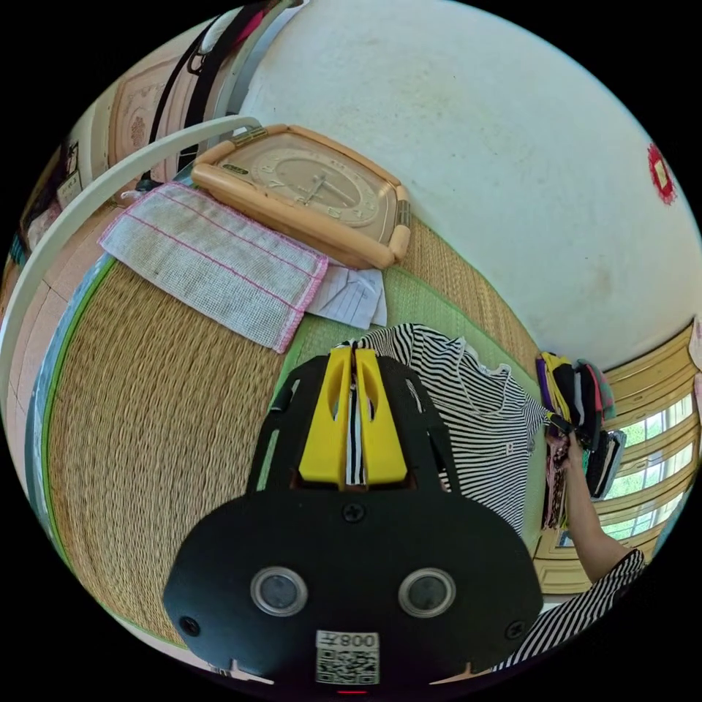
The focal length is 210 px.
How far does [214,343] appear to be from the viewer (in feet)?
0.79

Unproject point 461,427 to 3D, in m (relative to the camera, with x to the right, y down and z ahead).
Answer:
(0.253, 0.169, 0.437)

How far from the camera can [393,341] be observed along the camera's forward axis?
0.39m

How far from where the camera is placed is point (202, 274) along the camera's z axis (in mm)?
231

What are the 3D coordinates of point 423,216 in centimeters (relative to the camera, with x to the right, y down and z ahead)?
(25.4, -52.5, 64.1)

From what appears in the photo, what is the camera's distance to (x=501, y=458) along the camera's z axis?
50.9 cm

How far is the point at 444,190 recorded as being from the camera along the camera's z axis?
0.53 m

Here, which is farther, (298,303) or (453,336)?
(453,336)

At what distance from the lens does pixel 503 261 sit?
27.78 inches

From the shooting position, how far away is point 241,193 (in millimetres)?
239

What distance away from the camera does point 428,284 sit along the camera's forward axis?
1.736 feet

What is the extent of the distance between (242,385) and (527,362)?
4.131ft

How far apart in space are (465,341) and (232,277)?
21.29 inches

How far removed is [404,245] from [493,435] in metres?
0.58

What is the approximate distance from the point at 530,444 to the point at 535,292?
0.74 meters

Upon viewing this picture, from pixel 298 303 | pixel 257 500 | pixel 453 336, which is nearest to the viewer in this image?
pixel 257 500

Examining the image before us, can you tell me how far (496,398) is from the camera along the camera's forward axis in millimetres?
561

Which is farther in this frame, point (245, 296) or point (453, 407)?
point (453, 407)

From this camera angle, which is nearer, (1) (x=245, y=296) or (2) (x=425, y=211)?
(1) (x=245, y=296)

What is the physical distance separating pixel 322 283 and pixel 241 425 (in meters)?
0.26

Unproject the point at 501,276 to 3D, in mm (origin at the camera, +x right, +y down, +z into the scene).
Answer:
(687, -380, 778)

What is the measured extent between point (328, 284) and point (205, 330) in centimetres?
21.9

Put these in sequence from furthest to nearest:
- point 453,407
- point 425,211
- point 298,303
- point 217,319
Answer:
1. point 425,211
2. point 453,407
3. point 298,303
4. point 217,319
